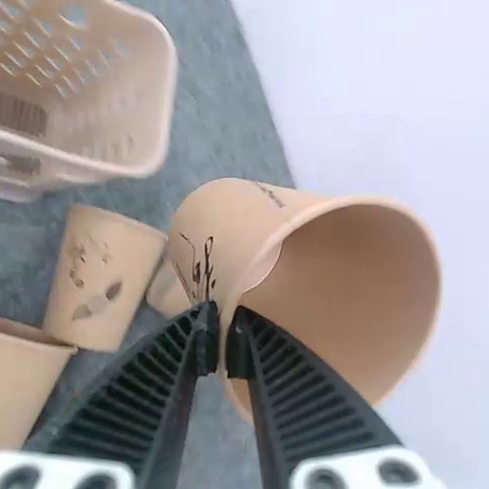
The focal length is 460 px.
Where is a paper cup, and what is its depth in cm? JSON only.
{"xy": [110, 254], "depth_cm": 29.8}
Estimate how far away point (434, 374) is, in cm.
51.6
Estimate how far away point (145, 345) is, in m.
0.11
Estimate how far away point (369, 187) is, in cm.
46.2
